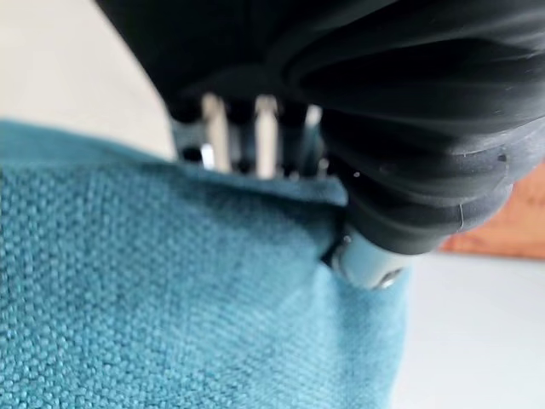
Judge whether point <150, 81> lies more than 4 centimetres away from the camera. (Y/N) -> Y.
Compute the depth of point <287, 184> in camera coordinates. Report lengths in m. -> 0.095 metres.
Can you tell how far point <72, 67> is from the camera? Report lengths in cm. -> 21.9 centimetres.
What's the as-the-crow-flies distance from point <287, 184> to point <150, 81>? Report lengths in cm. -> 5.3 centimetres.
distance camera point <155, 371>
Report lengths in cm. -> 8.2 centimetres.
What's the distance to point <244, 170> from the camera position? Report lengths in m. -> 0.103 metres.
